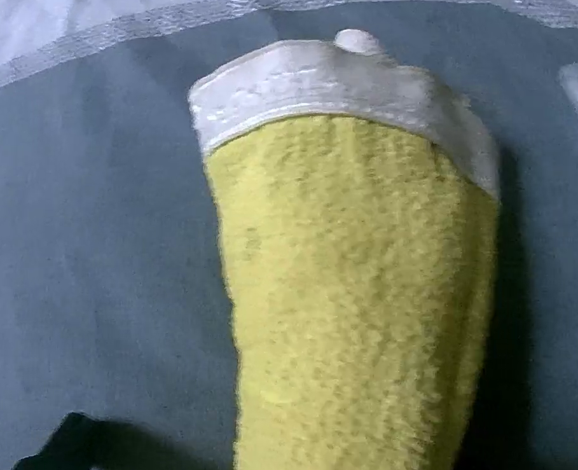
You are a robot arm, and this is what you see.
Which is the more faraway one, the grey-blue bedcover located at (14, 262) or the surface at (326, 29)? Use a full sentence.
Of the grey-blue bedcover located at (14, 262) and the surface at (326, 29), the one with the larger depth is the surface at (326, 29).

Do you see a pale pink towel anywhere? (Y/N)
N.

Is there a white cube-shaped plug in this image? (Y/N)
N.

